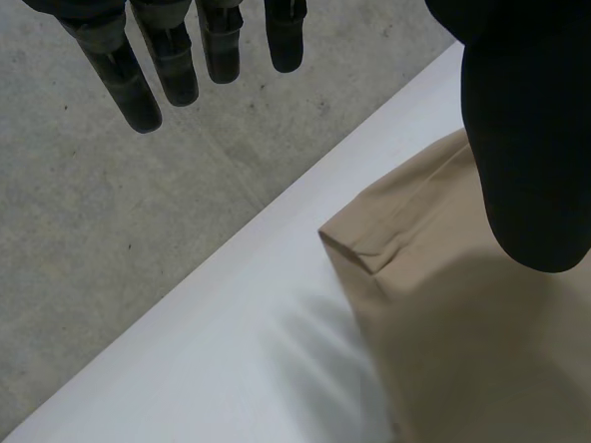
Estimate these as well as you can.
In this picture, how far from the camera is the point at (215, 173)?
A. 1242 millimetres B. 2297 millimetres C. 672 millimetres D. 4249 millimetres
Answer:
C.
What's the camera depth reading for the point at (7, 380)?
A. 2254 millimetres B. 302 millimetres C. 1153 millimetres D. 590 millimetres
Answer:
D.
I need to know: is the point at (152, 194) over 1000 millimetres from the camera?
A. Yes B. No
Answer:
B.
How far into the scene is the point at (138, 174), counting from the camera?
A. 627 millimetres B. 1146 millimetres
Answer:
A.
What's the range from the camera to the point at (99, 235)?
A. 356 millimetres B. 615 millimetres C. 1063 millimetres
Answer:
B.
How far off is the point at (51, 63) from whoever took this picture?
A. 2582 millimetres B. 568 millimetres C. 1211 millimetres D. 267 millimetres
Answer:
B.
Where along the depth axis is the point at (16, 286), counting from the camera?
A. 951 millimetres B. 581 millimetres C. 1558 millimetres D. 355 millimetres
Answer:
B.
